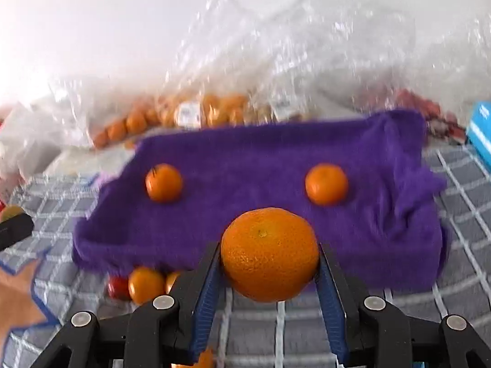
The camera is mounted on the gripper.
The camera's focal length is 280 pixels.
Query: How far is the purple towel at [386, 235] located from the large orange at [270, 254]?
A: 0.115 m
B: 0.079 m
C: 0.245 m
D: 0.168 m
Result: D
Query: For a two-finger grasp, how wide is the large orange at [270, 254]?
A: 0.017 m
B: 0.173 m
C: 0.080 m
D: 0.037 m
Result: D
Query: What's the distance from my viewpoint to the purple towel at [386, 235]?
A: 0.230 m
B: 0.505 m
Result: A
